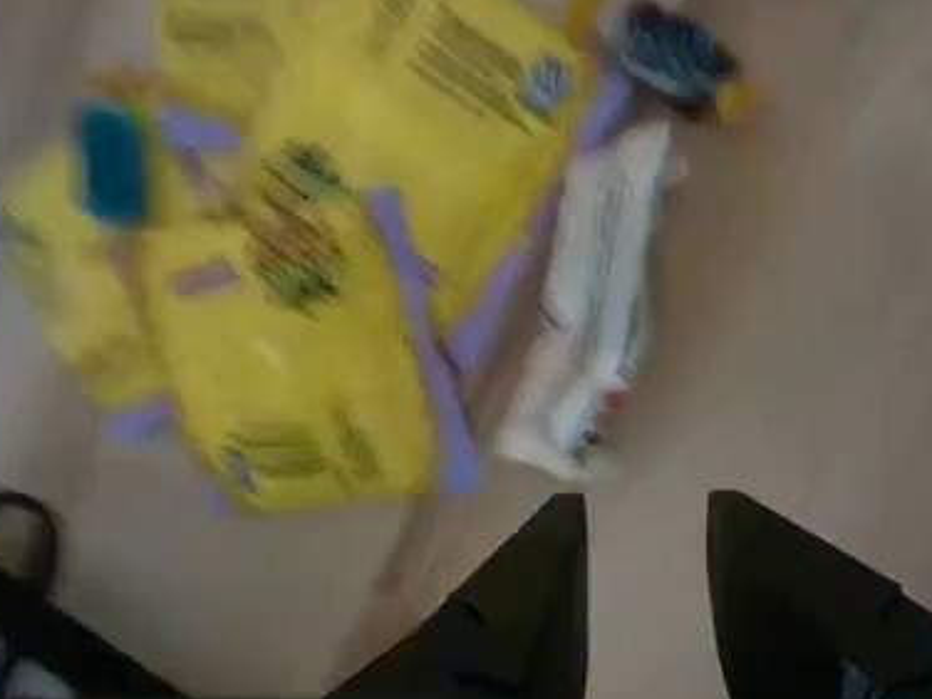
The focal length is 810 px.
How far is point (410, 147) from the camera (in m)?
0.183
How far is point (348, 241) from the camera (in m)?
0.185
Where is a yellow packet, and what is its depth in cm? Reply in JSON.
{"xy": [58, 256], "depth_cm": 21.1}
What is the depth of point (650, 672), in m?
0.209
